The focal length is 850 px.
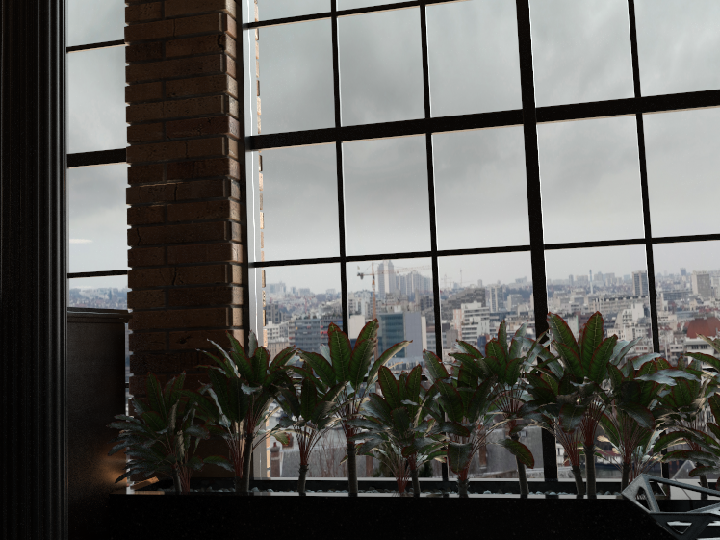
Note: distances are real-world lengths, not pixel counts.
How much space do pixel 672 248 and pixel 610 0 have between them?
40.5 inches

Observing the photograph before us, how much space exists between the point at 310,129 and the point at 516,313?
1177 millimetres

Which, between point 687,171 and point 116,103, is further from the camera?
point 116,103

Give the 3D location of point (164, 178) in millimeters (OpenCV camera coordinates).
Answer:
(-837, -391, 3622)

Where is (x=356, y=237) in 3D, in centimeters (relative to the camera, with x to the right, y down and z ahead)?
(-1, -14, 361)

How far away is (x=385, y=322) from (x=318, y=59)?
1186mm

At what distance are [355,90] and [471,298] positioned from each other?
1023 mm

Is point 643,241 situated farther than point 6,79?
Yes

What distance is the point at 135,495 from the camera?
3.13 metres

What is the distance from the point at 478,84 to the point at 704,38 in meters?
0.88

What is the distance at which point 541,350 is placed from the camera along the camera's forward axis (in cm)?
305

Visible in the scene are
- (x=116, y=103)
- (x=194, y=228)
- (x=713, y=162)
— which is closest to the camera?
(x=713, y=162)

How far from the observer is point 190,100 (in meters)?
3.61

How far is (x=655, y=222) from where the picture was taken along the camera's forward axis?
132 inches

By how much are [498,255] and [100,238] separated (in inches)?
70.8

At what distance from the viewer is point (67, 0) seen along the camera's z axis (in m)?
4.02

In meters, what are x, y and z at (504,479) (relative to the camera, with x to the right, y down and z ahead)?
(0.53, 0.77, 3.18)

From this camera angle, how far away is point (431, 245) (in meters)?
3.52

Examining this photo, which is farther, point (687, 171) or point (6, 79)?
point (687, 171)

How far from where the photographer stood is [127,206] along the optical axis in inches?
152

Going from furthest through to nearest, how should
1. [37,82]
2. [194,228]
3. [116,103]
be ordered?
[116,103] > [194,228] > [37,82]

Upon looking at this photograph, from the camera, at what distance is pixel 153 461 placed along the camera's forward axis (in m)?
3.27

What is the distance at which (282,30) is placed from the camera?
3754 mm
